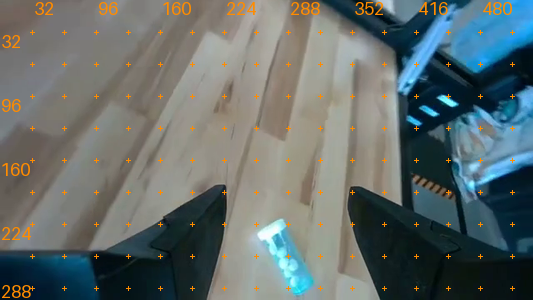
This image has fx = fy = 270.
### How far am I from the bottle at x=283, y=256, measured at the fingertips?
roughly 6.1 inches

